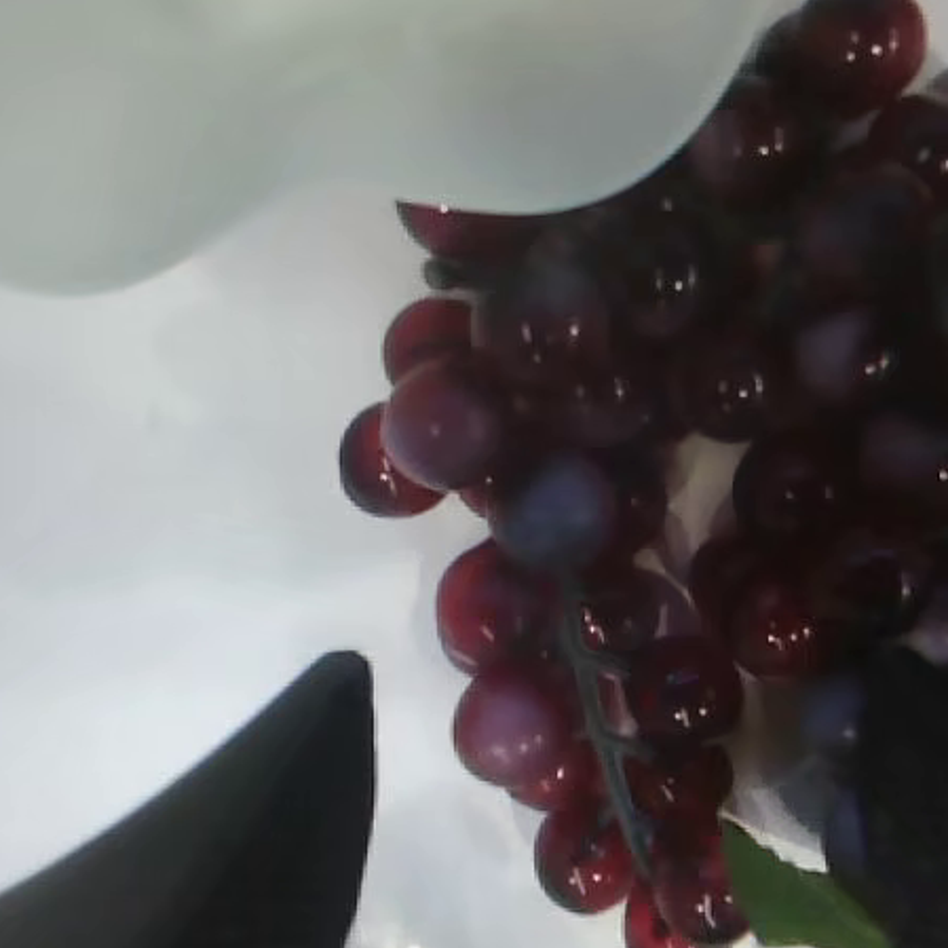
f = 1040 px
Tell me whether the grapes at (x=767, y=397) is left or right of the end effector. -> right
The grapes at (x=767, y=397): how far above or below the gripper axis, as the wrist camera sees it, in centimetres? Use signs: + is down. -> -2.8
